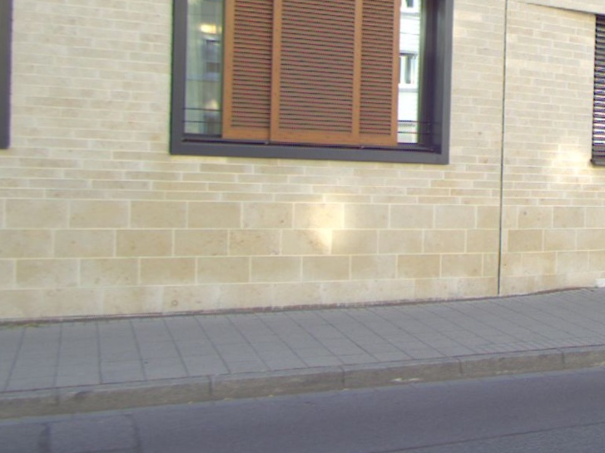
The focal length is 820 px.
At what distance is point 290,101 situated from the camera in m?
8.90

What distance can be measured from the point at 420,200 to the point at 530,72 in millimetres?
2056

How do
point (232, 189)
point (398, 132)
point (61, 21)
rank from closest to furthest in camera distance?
1. point (61, 21)
2. point (232, 189)
3. point (398, 132)

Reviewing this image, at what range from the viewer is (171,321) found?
833 cm

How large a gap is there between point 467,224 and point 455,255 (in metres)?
0.37

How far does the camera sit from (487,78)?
928cm

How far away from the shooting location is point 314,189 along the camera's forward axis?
8.84 meters

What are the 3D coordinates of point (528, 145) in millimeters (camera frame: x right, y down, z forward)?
(2693, -940, 9507)

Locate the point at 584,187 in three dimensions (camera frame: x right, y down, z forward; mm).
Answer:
(3552, -466, 9922)

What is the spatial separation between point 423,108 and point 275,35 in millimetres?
1906

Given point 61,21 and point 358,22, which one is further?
point 358,22

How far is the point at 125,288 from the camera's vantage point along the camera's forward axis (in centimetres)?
848

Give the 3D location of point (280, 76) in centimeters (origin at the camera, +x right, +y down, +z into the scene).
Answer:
(-22, -154, 886)

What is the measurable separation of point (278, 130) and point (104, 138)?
1.72 metres

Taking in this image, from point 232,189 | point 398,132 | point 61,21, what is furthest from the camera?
point 398,132

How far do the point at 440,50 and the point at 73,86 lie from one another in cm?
380

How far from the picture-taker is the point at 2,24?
802 centimetres

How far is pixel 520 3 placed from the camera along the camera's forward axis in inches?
369

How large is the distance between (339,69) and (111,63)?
2.31m

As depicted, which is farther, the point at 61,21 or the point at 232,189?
the point at 232,189

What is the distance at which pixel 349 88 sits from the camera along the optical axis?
905 centimetres

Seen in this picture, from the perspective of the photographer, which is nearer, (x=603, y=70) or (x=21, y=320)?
(x=21, y=320)

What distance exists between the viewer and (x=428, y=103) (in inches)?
372
